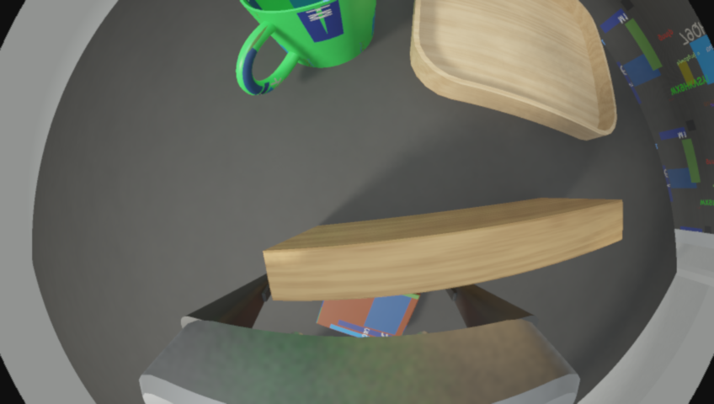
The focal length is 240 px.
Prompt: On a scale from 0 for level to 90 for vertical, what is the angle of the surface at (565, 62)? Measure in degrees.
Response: 0 deg

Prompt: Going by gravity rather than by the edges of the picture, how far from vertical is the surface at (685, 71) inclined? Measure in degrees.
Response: 0 deg

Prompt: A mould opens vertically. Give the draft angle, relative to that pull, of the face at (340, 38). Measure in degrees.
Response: 5 deg

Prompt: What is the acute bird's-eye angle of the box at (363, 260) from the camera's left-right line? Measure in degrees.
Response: 7 deg

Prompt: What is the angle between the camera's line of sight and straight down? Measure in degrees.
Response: 6 deg

